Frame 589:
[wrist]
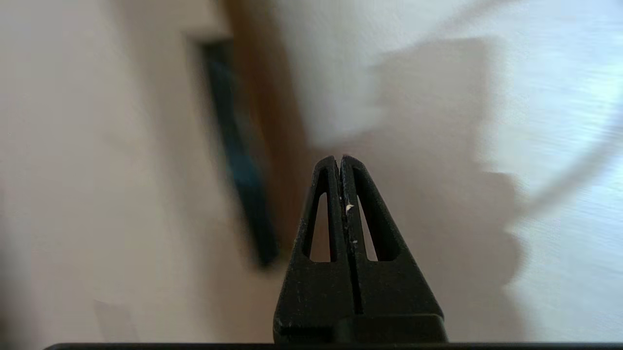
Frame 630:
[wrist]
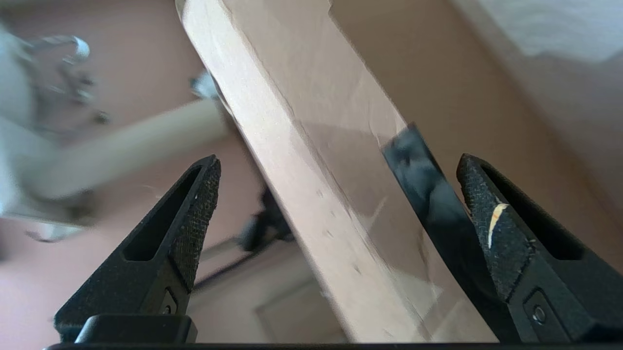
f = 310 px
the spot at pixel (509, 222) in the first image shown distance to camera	18.8 cm
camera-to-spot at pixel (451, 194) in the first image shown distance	20.1 cm
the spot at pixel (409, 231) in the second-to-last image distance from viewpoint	21.8 cm
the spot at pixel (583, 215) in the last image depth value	20.4 cm
